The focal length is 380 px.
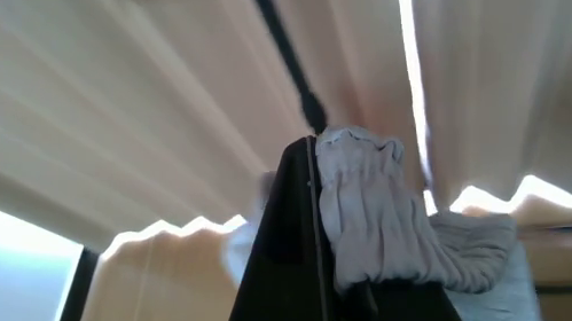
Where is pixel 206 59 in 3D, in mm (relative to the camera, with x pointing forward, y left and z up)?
(688, 144, 186)

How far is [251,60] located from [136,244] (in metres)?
1.166

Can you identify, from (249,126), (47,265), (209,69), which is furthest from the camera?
(47,265)

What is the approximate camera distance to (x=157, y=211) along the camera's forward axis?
132.3 centimetres

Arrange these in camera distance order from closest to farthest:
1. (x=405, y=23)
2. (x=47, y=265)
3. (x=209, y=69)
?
(x=405, y=23), (x=209, y=69), (x=47, y=265)

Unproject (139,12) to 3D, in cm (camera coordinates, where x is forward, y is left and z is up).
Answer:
(59.5, 23.1, 23.4)

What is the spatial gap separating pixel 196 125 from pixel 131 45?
0.253 meters

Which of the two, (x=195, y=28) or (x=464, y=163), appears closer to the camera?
(x=195, y=28)

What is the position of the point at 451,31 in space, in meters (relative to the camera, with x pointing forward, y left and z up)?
(0.609, -0.271, 0.212)

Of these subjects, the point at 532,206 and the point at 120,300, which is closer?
the point at 532,206

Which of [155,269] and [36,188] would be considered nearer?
[36,188]

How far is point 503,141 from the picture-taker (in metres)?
0.877

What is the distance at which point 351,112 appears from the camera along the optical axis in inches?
33.16

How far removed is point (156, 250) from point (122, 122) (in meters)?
0.807

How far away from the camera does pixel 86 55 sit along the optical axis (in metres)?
0.703

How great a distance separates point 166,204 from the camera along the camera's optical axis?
1272mm

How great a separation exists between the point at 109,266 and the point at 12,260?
0.396m

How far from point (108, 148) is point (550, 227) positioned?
1240 millimetres

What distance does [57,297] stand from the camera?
1.338 metres

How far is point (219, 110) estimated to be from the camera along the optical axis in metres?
0.802

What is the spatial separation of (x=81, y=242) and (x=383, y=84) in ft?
4.477

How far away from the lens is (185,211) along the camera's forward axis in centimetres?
131.3

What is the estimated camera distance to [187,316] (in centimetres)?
133.1
